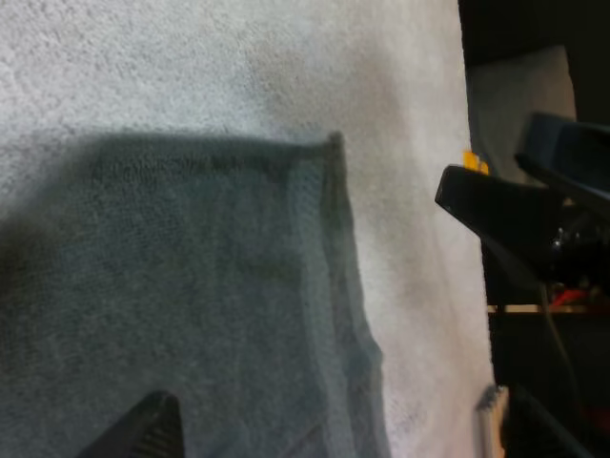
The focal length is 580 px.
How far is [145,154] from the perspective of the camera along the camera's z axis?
0.740ft

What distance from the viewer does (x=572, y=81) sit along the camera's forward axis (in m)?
1.15

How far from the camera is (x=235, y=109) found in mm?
278

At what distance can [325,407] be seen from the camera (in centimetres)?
33.3

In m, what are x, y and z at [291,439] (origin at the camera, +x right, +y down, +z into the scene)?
(-0.014, 0.103, 0.300)

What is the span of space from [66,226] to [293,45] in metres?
0.18

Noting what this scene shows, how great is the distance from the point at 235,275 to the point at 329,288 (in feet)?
0.30

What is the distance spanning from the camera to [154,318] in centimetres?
22.5

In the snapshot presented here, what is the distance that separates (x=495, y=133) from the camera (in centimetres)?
119.5

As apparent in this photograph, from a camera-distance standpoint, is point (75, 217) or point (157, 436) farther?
point (75, 217)

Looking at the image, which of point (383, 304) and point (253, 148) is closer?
point (253, 148)

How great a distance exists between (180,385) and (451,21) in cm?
49.6

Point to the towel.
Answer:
(192, 287)

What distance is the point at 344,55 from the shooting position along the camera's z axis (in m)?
0.38

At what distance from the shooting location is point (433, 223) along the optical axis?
51.4 cm

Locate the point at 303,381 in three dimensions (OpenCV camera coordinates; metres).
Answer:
(-0.008, 0.077, 0.316)

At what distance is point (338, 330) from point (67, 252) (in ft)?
0.64

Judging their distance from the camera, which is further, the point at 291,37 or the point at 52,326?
the point at 291,37
